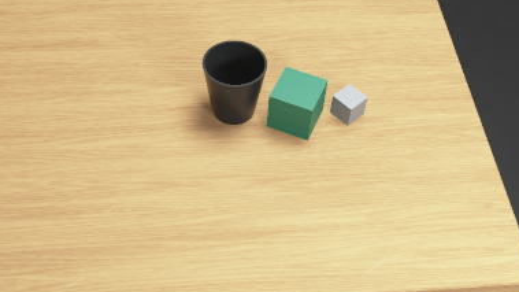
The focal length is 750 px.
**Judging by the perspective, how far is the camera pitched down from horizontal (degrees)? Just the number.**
51

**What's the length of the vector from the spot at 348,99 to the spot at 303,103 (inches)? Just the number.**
2.9

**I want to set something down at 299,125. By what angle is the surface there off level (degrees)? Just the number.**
90

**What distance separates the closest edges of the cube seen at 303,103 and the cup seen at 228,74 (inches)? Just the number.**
0.6

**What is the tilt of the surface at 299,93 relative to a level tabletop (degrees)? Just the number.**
0

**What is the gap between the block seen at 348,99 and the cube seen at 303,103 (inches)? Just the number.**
0.4

